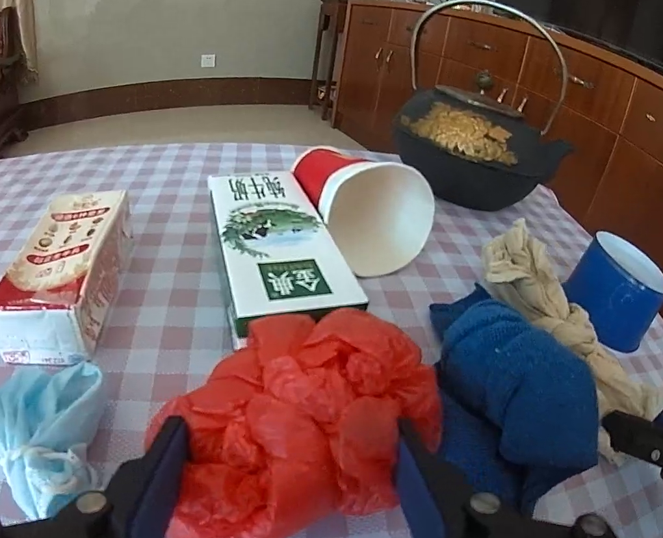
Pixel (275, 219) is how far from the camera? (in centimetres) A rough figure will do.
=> 20
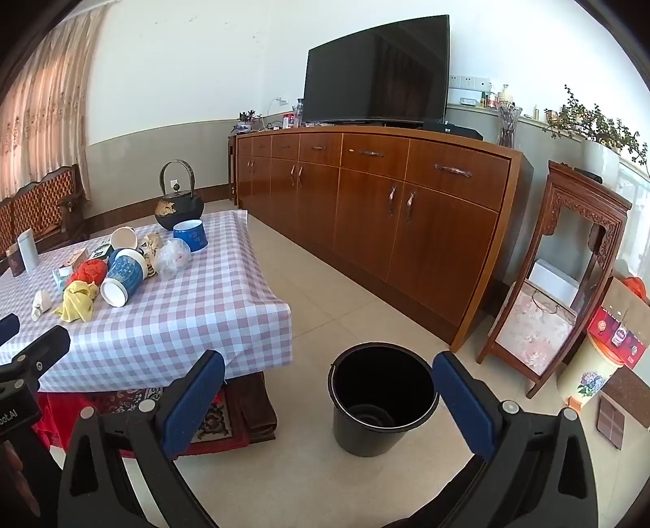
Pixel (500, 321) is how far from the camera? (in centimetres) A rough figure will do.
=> 72
